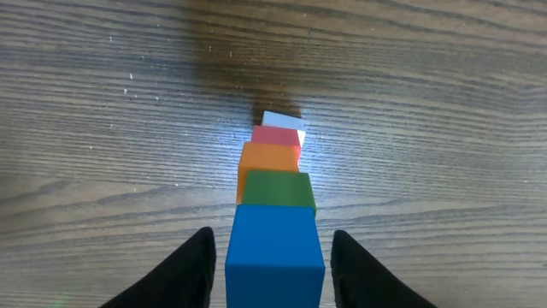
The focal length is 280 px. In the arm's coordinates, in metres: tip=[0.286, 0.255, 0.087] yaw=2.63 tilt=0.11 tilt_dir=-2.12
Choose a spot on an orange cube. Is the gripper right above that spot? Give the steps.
Orange cube: at (265, 156)
Spot straight below the gripper: (273, 242)
Offset right in the picture: about -0.004 m
Offset up in the picture: about 0.020 m
Picture right, in the arm's axes = (cos(yaw), sin(yaw)) = (cos(2.63), sin(2.63)) = (-0.872, 0.490)
Picture up, in the arm's axes = (-sin(yaw), cos(yaw)) = (-0.490, -0.872)
Move = offset right * picture right + offset up * picture up = -0.004 * (-0.872, 0.490) + 0.020 * (-0.490, -0.872) = (-0.006, -0.019) m
Goal = tip + move = (0.286, 0.255) + (-0.006, -0.019) = (0.280, 0.236) m
Distance to move = sqrt((-0.006)^2 + (-0.019)^2) = 0.01992 m
Lined up (within 0.02 m)? 0.01992 < 0.02, so yes
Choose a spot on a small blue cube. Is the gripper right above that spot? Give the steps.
Small blue cube: at (274, 269)
Spot straight below the gripper: (273, 242)
Offset right in the picture: about 0.001 m
Offset up in the picture: about 0.012 m, after correcting for the viewing angle (in raw pixels, the point is below the landing spot)
Picture right, in the arm's axes = (cos(yaw), sin(yaw)) = (cos(2.63), sin(2.63)) = (-0.872, 0.490)
Picture up, in the arm's axes = (-sin(yaw), cos(yaw)) = (-0.490, -0.872)
Move = offset right * picture right + offset up * picture up = 0.001 * (-0.872, 0.490) + 0.012 * (-0.490, -0.872) = (-0.007, -0.010) m
Goal = tip + move = (0.286, 0.255) + (-0.007, -0.010) = (0.279, 0.245) m
Distance to move = sqrt((-0.007)^2 + (-0.010)^2) = 0.012 m
Lined up (within 0.02 m)? 0.012 < 0.02, so yes
